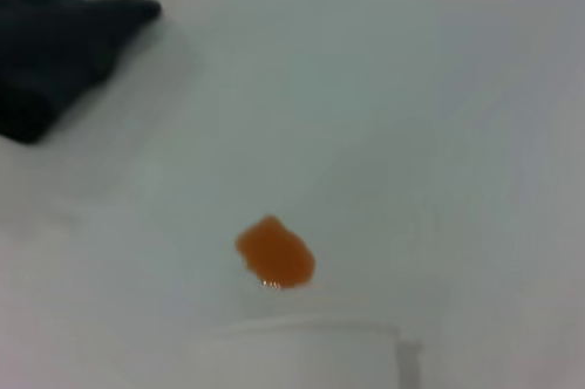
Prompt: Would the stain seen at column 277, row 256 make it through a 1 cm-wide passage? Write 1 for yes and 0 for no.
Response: 0

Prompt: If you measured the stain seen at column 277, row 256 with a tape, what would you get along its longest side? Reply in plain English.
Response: The estimated length of the stain seen at column 277, row 256 is 3 cm.

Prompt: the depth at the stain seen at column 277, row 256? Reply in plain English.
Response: The camera sees the stain seen at column 277, row 256 at a depth of 30 cm.

